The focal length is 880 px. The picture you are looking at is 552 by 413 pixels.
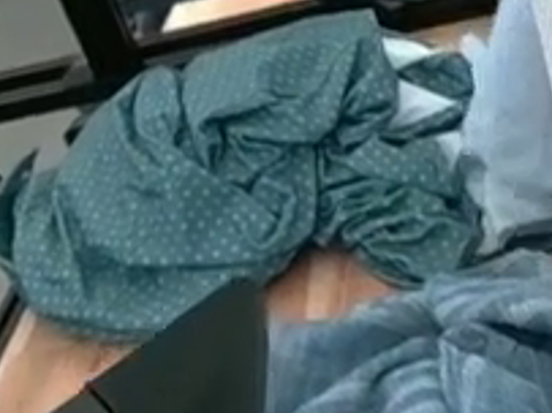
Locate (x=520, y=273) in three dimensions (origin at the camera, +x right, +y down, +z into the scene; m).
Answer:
(0.108, 0.029, 0.379)

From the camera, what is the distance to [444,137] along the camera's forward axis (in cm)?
50.5

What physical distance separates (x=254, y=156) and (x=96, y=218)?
0.330 ft

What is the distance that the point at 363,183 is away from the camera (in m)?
0.494

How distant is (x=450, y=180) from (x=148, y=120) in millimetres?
177

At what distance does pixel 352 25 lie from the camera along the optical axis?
0.566 m

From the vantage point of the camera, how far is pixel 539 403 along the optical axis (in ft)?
0.897

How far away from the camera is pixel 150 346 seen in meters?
0.086

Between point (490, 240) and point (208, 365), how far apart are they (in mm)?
393

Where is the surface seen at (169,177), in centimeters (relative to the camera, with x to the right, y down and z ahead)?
(-5.7, -1.6, 49.6)

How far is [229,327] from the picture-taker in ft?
0.298

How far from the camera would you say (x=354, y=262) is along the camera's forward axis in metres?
0.491

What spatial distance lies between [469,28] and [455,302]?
38.3cm

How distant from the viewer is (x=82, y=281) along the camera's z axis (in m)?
0.506

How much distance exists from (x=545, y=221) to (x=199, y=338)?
38.5cm

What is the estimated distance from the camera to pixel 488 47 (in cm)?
46.7

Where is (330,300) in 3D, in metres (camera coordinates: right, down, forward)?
(0.031, 0.050, 0.475)
